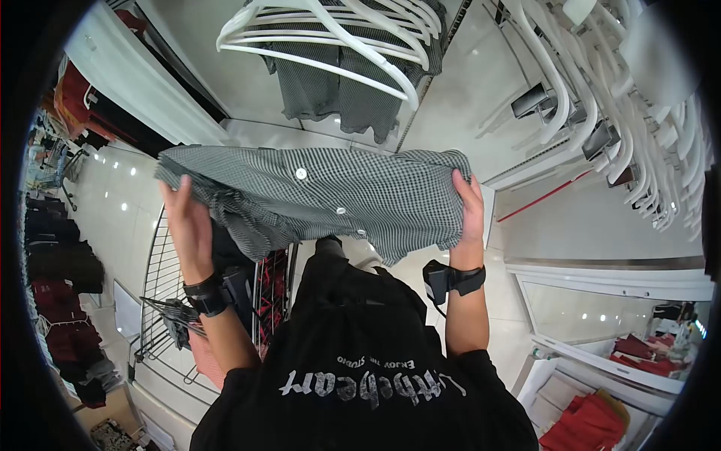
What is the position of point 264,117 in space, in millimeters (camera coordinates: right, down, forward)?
(-615, -624, 1148)

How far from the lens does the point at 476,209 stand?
0.873 ft

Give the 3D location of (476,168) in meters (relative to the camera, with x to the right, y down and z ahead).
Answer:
(0.625, -0.323, 1.216)

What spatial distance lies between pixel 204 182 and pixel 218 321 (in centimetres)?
20.5

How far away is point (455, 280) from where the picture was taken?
0.33 metres

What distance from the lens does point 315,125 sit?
1213 millimetres

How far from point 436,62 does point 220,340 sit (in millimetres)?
653

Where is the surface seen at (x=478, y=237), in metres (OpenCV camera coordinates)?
(0.148, 0.018, 0.289)

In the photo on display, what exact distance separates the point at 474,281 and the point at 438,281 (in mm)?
57

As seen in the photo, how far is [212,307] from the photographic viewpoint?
25.3 centimetres

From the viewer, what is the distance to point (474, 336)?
12.46 inches

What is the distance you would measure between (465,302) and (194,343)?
69.5cm

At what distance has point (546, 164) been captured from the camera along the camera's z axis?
0.83 m

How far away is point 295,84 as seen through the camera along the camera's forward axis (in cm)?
55.1

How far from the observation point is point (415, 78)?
0.46 meters

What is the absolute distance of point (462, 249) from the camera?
1.008ft
